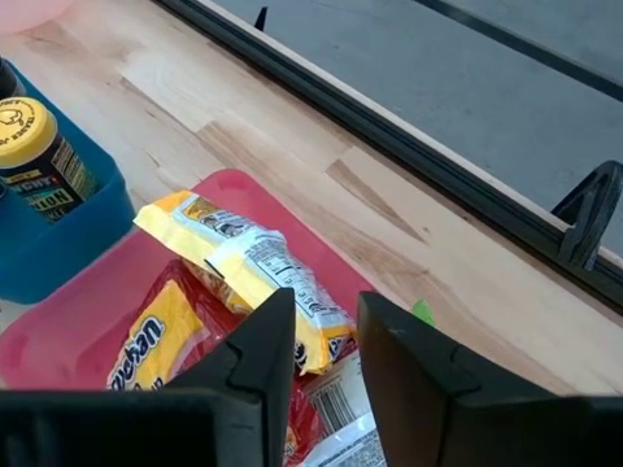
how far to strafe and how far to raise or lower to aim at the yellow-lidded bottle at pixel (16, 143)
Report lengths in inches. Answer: left by 6.8, up by 0.8
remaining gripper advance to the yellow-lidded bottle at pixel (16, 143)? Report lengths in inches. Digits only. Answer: 6.1
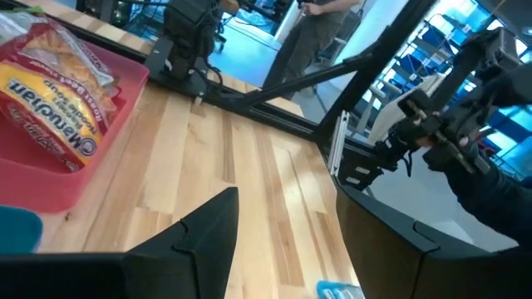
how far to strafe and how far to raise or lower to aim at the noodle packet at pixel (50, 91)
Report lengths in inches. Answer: left by 9.0, up by 0.8
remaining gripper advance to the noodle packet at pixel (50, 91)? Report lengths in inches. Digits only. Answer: 6.9
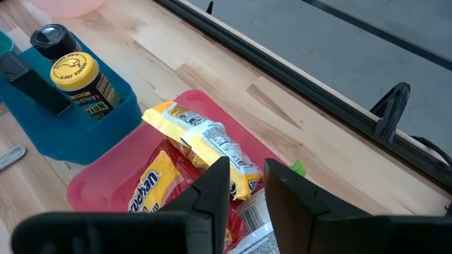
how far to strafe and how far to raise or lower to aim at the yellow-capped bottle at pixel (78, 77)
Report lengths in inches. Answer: left by 6.8, up by 0.8
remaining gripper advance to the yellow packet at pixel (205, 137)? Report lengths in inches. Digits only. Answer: 3.4
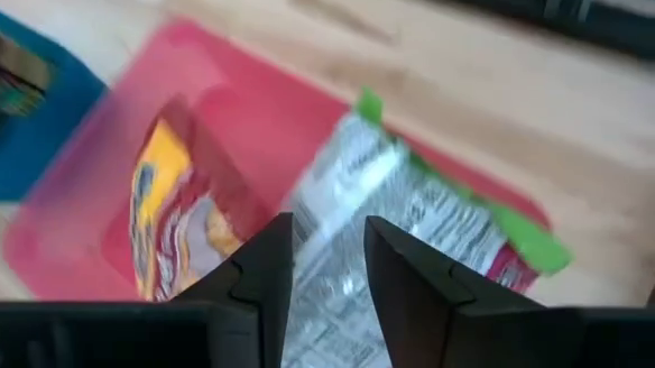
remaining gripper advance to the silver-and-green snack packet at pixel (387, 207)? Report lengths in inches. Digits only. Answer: 1.6
